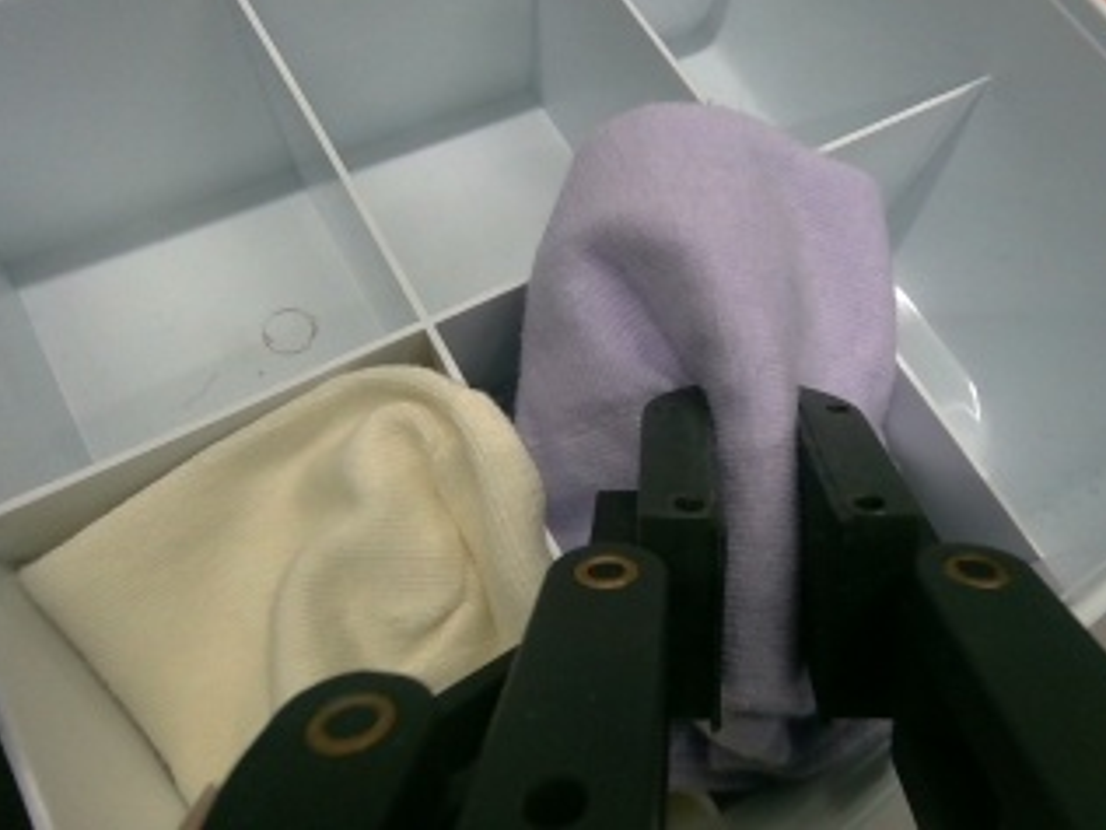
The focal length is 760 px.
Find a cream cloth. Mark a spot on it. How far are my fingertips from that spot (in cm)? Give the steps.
Where the fingertips would meet: at (736, 453), depth ≈ 11.2 cm
Cream cloth: at (327, 551), depth ≈ 9.4 cm
Forward = object depth - fingertip depth = 9.4 - 11.2 = -1.8 cm
Right of the fingertips ≈ -5.3 cm
Down from the fingertips ≈ 1.1 cm
Straight-line distance = sqrt(forward^2 + right^2 + down^2) = sqrt((-1.8)^2 + (-5.3)^2 + 1.1^2) = 5.7 cm
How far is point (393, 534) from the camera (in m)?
0.098
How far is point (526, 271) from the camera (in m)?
0.175
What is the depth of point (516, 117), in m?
0.191
